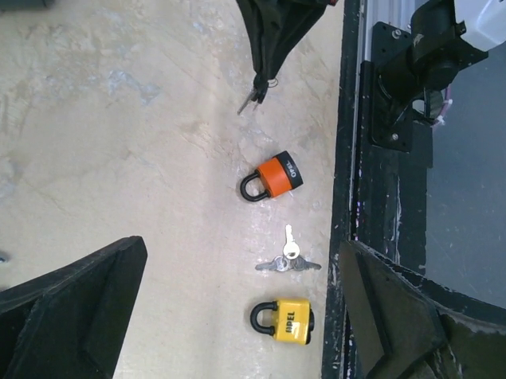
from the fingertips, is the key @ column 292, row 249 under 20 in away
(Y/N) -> Y
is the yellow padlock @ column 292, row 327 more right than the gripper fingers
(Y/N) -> Y
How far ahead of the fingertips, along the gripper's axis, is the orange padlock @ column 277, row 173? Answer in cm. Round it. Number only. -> 20
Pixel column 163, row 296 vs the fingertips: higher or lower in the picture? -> lower
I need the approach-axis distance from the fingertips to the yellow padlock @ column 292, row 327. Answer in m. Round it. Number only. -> 0.06
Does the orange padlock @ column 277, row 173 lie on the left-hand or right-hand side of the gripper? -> right
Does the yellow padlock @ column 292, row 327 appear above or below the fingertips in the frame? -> below
